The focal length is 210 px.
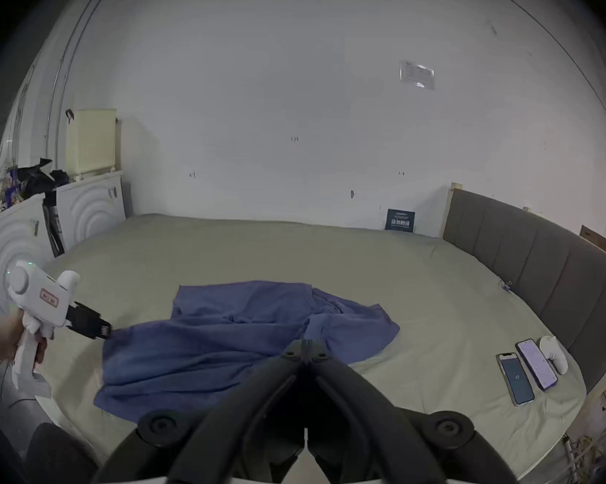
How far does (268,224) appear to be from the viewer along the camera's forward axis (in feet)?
3.570

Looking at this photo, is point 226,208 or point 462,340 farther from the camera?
point 226,208

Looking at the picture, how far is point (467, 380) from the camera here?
0.249 meters

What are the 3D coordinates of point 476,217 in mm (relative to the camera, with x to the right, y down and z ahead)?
(802, -125, 738)

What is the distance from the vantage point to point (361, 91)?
91.3cm

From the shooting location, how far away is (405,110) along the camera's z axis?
91.7 cm

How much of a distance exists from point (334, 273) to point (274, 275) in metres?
0.183

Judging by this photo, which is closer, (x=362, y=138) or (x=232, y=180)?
(x=362, y=138)

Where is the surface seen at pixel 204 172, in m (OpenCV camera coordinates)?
(-0.601, -0.429, 1.137)

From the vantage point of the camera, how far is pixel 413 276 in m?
0.614

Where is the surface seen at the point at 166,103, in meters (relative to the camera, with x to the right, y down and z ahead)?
(-0.903, -0.924, 0.989)

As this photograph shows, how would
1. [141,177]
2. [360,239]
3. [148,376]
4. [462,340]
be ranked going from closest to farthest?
[148,376] < [462,340] < [360,239] < [141,177]

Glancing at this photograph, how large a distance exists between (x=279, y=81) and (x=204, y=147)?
0.577 m

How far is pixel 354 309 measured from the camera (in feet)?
1.421

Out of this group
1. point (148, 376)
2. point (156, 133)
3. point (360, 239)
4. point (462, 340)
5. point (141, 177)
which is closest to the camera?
point (148, 376)

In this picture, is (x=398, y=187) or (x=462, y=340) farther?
(x=398, y=187)

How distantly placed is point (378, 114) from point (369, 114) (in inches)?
1.86

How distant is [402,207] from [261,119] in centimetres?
94.3

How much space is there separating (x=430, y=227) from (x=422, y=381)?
1.074 metres

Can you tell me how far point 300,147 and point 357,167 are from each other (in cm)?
32.4

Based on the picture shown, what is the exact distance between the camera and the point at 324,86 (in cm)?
92.3

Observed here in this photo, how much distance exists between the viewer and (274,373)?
0.073 metres

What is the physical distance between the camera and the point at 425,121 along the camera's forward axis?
36.20 inches
